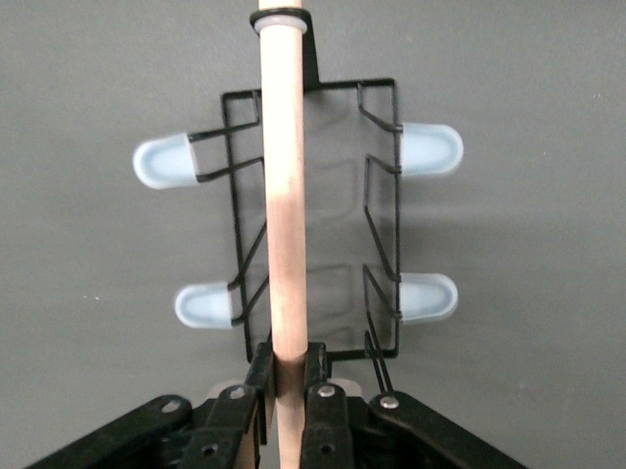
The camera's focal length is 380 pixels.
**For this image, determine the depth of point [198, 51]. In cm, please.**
28.7 cm

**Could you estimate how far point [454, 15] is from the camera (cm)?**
27.6 cm

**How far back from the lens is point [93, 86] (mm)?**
295 mm

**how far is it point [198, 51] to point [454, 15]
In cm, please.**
19.3 cm

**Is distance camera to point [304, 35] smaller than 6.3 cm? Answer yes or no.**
no

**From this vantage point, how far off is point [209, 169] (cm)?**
30.7 cm

